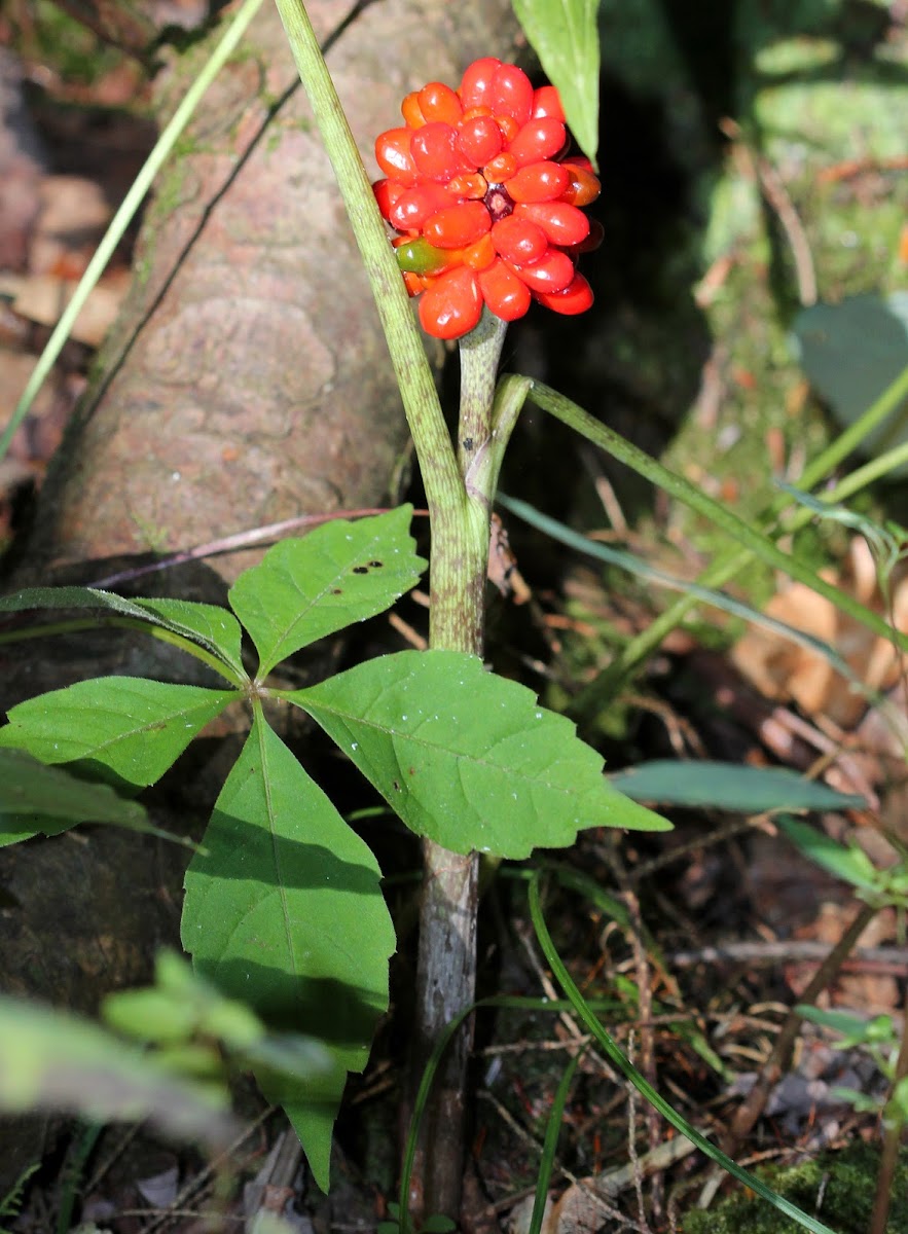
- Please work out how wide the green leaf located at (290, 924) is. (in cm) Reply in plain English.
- The physical width of the green leaf located at (290, 924) comes out to 4.0 cm.
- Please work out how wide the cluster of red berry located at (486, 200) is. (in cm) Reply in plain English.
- The physical width of the cluster of red berry located at (486, 200) comes out to 4.9 cm.
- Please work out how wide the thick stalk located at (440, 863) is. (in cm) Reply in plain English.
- The physical width of the thick stalk located at (440, 863) comes out to 1.2 cm.
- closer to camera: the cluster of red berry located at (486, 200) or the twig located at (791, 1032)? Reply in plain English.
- Between the twig located at (791, 1032) and the cluster of red berry located at (486, 200), the nearer to the camera turns out to be the cluster of red berry.
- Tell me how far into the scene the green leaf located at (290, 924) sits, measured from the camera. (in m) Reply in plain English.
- The green leaf located at (290, 924) has a depth from the camera of 0.294 m.
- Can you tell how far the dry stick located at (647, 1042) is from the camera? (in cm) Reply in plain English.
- Seen from the camera, the dry stick located at (647, 1042) lies at a depth of 36.0 cm.
